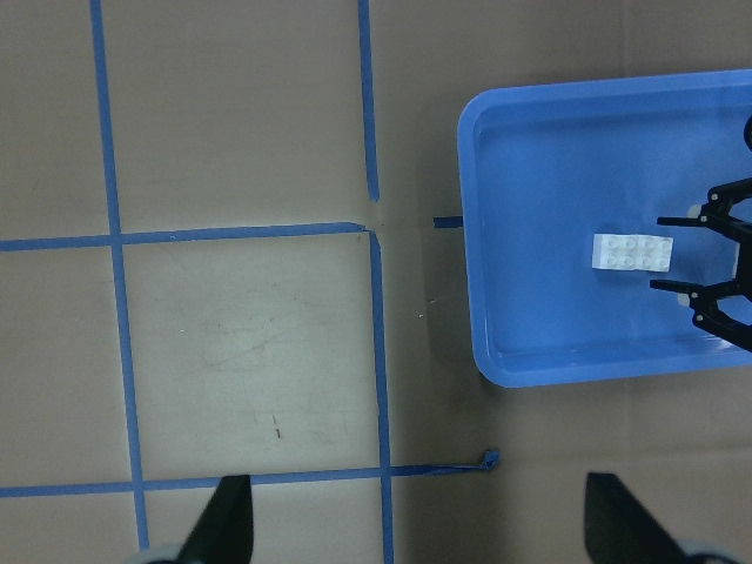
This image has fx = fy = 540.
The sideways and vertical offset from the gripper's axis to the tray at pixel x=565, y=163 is 163 millimetres to the right and 132 millimetres up.
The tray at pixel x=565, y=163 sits 421 millimetres from the gripper's fingertips.
